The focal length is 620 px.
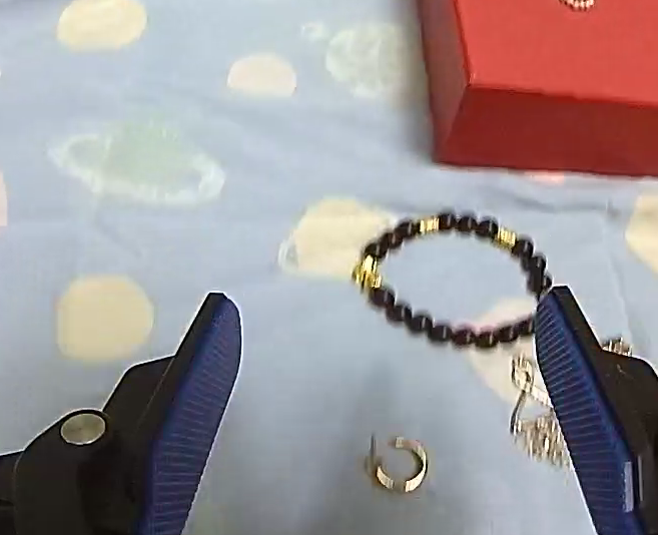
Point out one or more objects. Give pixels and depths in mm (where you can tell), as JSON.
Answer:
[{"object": "black beaded bracelet", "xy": [454, 293]}, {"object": "red tray", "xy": [649, 120], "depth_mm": 212}, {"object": "light blue blanket", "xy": [8, 100], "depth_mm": 241}]

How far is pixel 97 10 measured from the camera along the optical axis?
27.0cm

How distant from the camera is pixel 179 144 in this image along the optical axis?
0.784 feet

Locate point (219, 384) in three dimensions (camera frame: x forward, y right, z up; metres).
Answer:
(0.113, -0.020, -0.022)

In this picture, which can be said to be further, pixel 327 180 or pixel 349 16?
pixel 349 16

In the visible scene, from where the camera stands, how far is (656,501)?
69mm

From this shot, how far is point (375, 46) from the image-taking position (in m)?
0.274

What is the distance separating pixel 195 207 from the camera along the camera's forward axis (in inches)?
8.96

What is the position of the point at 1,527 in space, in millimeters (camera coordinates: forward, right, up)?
(72, -45, -38)

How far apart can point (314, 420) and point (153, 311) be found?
6.5 centimetres

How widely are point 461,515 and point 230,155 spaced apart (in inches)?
6.14

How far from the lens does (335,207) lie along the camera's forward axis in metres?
0.232

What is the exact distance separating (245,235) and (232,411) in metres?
0.064

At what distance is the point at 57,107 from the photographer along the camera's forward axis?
9.52 inches

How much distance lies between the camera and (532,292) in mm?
223

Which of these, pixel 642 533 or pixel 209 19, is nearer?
pixel 642 533

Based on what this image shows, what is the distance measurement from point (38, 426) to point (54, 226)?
0.075 metres

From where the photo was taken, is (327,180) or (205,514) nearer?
(205,514)
